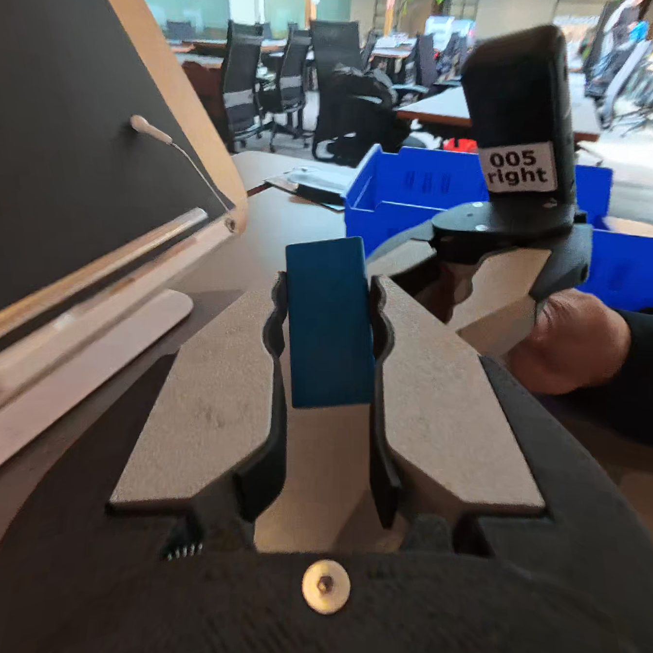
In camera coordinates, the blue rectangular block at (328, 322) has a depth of 135 mm.
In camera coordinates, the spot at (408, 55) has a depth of 4399 mm.
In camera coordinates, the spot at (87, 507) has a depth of 64 mm.
